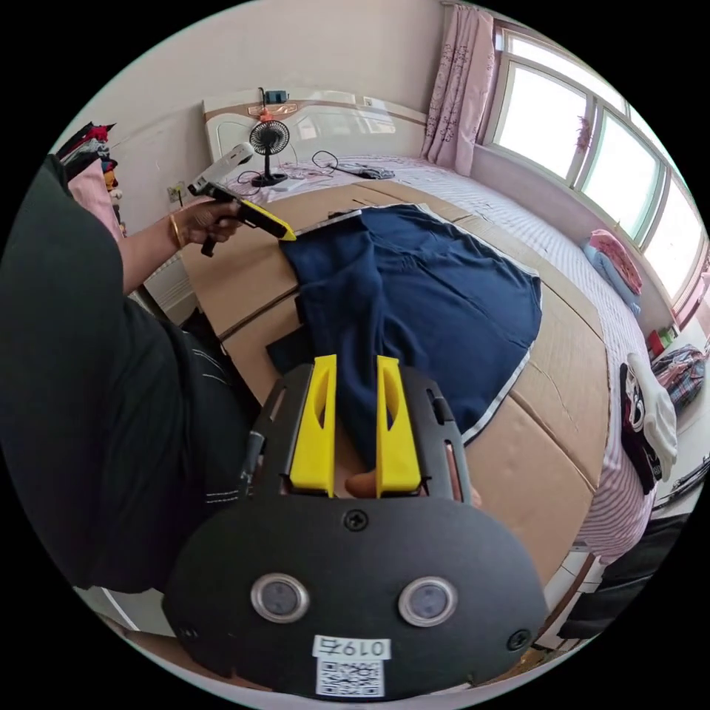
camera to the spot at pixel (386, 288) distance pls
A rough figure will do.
Depth: 0.34 m.
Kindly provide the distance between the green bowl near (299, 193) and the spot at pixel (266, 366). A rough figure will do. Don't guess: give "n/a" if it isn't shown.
n/a
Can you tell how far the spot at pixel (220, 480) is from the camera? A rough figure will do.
Estimated at 0.20 m.
